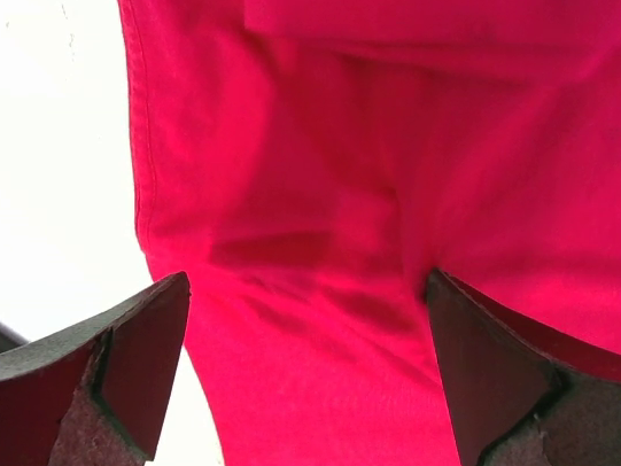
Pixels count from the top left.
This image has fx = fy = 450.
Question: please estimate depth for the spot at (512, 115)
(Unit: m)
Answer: About 0.122 m from the camera.

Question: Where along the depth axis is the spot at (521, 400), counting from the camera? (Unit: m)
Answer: It's roughly 0.083 m from the lens.

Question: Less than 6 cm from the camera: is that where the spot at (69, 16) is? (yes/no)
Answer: No.

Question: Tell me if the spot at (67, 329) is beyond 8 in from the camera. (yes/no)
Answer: No.

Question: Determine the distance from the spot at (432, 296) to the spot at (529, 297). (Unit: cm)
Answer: Somewhere around 3.3 cm.

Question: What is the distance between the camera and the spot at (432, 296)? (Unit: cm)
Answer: The depth is 14.3 cm.

